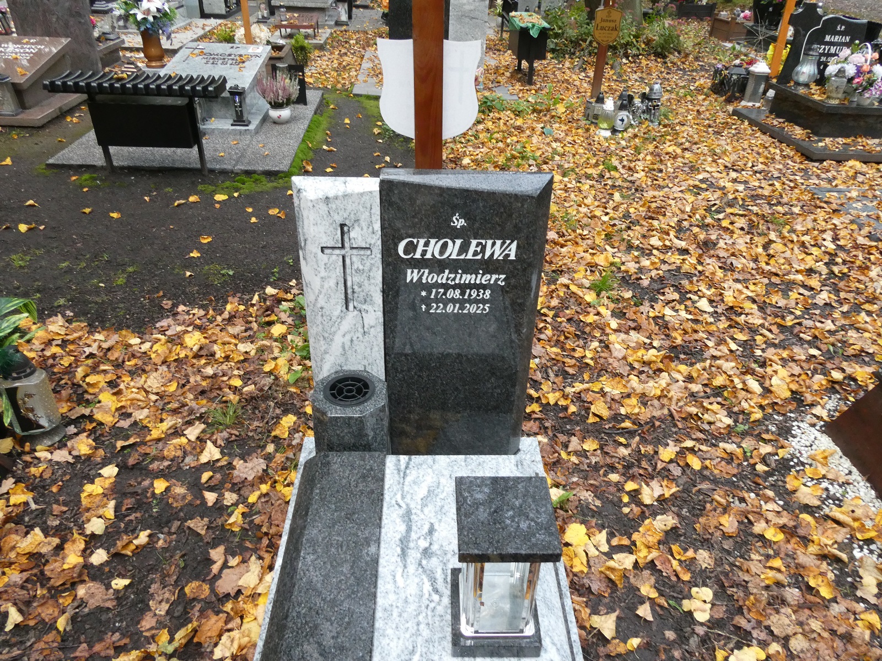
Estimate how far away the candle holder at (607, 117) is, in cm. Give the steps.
Edges: (608, 98), (604, 137)
Actual size: about 26.4 cm
Size in pixels = sqrt((608 - 604)^2 + (137 - 98)^2) = 39 px
Focal length: about 610 px
Depth = focal length * actual size / size in pixels = 610 * 26.4 / 39 = 412.9 cm
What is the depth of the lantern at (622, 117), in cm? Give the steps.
Edges: (625, 98), (620, 132)
Actual size: about 23.5 cm
Size in pixels = sqrt((625 - 620)^2 + (132 - 98)^2) = 34 px
Depth = focal length * actual size / size in pixels = 610 * 23.5 / 34 = 421.6 cm
